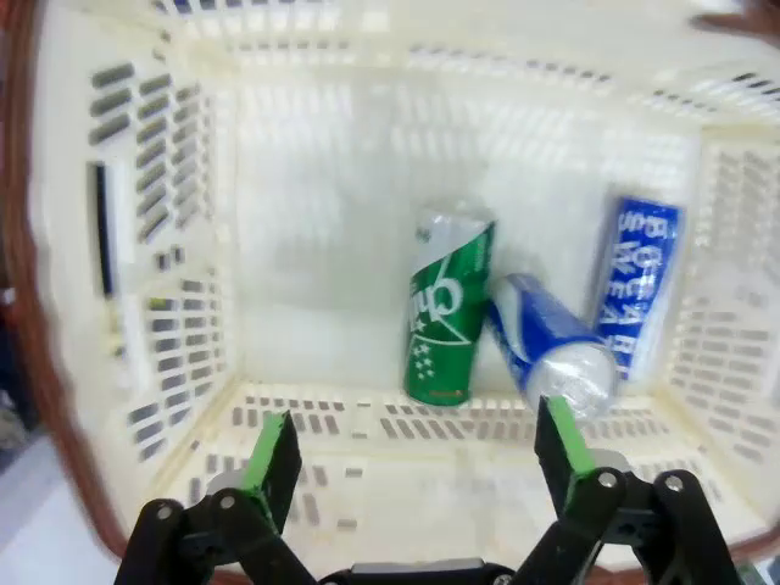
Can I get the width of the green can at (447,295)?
0.053 m
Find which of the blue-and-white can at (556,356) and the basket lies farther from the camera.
the basket
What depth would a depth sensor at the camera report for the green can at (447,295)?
0.283 m
